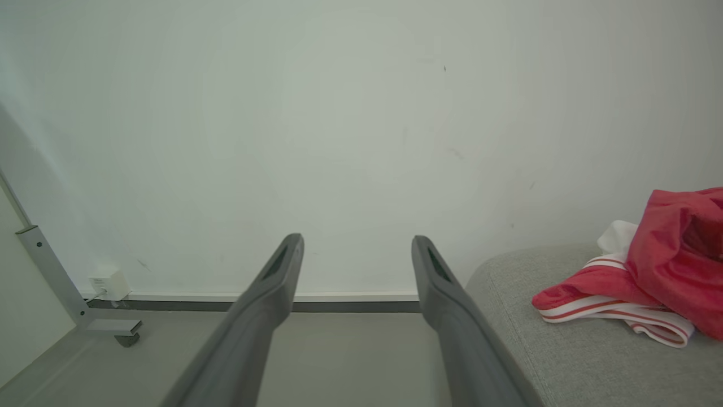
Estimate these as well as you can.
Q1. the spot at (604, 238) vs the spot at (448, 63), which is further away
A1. the spot at (448, 63)

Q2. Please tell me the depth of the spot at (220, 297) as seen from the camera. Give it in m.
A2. 0.774 m

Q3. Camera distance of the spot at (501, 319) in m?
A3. 0.307 m

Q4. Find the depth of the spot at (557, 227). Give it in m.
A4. 0.591 m

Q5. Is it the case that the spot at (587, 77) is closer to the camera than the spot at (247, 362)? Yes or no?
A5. no

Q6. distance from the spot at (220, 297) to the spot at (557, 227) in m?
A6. 0.875 m

